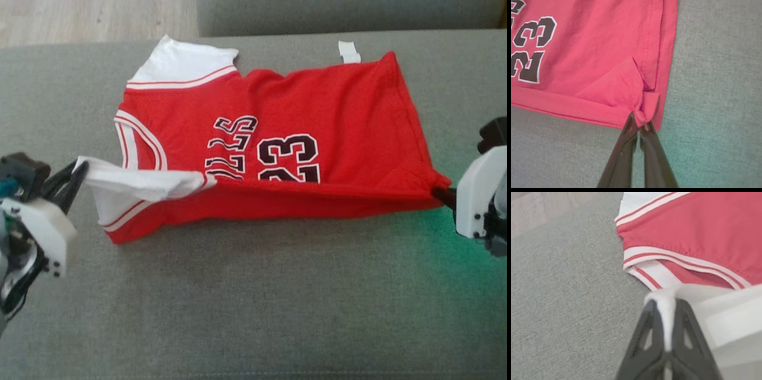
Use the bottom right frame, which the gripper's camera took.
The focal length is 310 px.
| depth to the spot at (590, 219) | 358 millimetres |
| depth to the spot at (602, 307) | 262 millimetres |
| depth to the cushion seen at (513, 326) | 288 millimetres |
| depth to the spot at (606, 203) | 372 millimetres |
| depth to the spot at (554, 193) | 1116 millimetres |
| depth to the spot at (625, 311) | 252 millimetres |
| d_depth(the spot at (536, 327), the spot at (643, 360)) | 199 millimetres |
